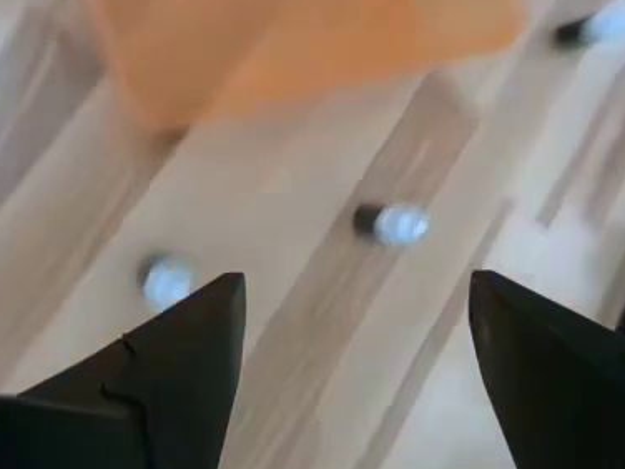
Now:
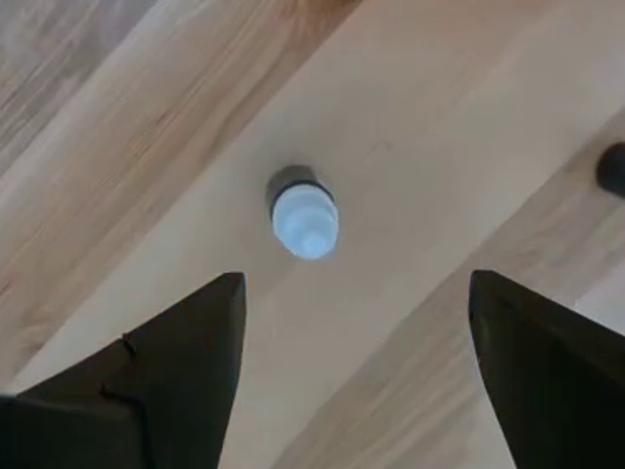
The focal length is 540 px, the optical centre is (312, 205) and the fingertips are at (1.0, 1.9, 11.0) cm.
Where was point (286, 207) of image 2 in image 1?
[153, 283]
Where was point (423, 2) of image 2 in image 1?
[216, 147]
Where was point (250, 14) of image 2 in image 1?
[104, 166]
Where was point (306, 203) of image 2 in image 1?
[167, 279]
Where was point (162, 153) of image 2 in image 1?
[53, 263]
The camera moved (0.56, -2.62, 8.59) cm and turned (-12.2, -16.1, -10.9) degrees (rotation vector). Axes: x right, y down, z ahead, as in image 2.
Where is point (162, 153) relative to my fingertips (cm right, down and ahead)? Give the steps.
Match in image 1: (53, 263)
Lens distortion: small
With the camera's turn undone = (53, 263) rotated by (12.2, 16.1, 10.9) degrees = (225, 115)
Disparity in x = 225 - 162 = 63 px
Pixels from centre = 225 - 312 = -87 px
Depth = (focal length * move right - pixels from centre * move ahead) / disparity = (540 * 0.56 - (-87) * 8.59) / 63 = (302.4 - (-747.33)) / 63 = 1049.73 / 63 = 16.7 cm
Right of the camera = (x - centre x) * depth / focal length = (162 - 312) * 16.7 / 540 = -4.6 cm
Down from the camera = (y - centre y) * depth / focal length = (153 - 205) * 16.7 / 540 = -1.6 cm
Offset = (right, down, depth) - fingertips = (-4.6, -1.6, 16.7) - (1.0, 1.9, 11.0) = (-5.6, -3.5, 5.7) cm
If I closed now, would that point be between the fingertips? no
